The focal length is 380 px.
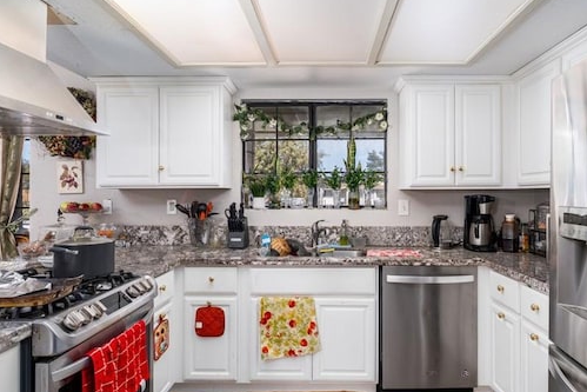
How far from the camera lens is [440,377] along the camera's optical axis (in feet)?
7.71

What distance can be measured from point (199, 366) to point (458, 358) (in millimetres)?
1691

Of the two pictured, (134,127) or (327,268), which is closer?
(327,268)

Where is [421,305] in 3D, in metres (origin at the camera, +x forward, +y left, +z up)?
(2.37, -0.83, -0.71)

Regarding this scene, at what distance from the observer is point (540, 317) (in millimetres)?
1729

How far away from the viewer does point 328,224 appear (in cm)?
313

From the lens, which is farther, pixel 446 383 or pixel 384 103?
pixel 384 103

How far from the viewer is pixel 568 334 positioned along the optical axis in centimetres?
128

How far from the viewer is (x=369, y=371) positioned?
242 cm

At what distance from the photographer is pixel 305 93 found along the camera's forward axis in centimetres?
320

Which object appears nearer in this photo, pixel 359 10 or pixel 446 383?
pixel 359 10

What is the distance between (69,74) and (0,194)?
1.06 meters

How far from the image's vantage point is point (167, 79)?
289 centimetres

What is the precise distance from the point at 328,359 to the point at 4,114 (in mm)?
2154

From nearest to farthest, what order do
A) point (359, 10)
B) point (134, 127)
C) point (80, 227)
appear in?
point (359, 10), point (80, 227), point (134, 127)

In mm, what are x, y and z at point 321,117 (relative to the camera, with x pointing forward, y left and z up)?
(3254, -250, 676)

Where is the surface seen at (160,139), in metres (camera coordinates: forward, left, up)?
(2.90, 0.99, 0.42)

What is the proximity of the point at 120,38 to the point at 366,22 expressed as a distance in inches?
54.1

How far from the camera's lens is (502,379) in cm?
213

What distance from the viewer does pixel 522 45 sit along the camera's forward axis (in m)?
2.20

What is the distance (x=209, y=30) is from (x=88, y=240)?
48.7 inches

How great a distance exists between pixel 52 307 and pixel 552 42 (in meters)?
2.80

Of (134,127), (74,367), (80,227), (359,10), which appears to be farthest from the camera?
(134,127)
